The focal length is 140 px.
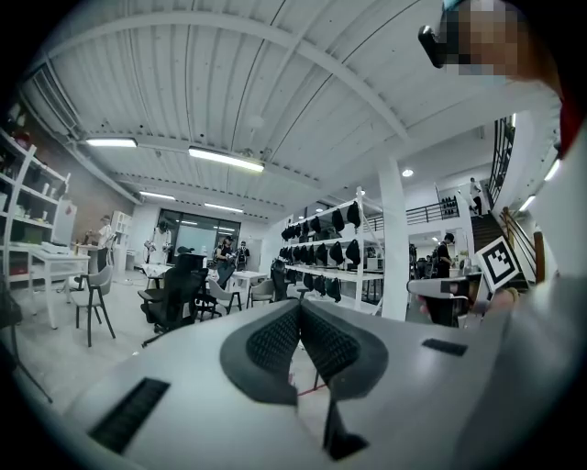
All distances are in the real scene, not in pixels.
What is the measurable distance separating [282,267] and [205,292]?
130.1 cm

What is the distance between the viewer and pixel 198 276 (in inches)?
48.20

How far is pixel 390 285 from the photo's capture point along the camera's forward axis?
136.1 centimetres

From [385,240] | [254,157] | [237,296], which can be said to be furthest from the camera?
[254,157]

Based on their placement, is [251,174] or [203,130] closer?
[203,130]

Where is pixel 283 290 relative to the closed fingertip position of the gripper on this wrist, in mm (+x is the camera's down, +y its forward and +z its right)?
(775, 1799, -191)

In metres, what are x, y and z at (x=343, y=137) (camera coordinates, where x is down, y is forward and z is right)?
(-1.405, 1.726, 0.685)

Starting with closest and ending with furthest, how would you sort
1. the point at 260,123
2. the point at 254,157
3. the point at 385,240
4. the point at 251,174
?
the point at 260,123, the point at 385,240, the point at 254,157, the point at 251,174

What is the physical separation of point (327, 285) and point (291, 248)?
1.260 metres

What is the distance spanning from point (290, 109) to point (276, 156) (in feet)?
3.082

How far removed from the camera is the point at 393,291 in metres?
1.315

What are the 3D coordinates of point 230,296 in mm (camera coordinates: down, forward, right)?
(863, 1703, -904)

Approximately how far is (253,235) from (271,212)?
1.069 metres

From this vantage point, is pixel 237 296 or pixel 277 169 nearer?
pixel 237 296

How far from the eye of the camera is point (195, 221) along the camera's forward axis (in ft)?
13.646

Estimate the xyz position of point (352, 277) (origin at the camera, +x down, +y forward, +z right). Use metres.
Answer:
(0.459, 1.335, 0.579)

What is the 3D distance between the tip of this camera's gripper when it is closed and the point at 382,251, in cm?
177.2

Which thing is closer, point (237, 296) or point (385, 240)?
point (385, 240)

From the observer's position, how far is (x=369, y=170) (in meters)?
2.000

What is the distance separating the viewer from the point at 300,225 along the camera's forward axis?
8.213 ft

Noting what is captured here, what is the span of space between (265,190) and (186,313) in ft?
10.554

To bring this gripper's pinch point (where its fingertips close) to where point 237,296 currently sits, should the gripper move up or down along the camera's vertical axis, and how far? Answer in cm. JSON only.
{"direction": "down", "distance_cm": 88.7}

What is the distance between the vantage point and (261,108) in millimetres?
1354

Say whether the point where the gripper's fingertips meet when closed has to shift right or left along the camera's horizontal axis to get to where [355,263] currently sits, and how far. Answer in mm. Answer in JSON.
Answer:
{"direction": "right", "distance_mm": 584}

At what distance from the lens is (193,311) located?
47.40 inches

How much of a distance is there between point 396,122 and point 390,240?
1406 mm

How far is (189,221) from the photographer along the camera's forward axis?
159.52 inches
